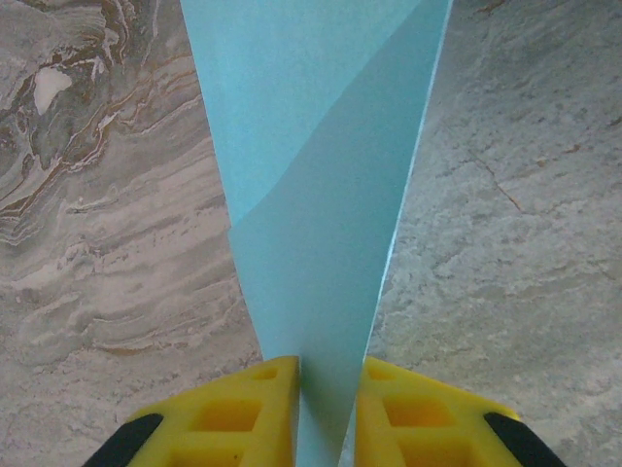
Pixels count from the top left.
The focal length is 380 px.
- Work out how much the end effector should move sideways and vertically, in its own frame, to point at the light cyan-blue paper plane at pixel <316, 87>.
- 0.1 inches left and 2.5 inches up
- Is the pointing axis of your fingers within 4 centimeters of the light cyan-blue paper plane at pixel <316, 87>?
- No
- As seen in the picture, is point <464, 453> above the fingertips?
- No
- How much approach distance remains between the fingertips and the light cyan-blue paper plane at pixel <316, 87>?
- 1.7 inches
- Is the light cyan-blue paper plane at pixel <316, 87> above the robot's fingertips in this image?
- Yes
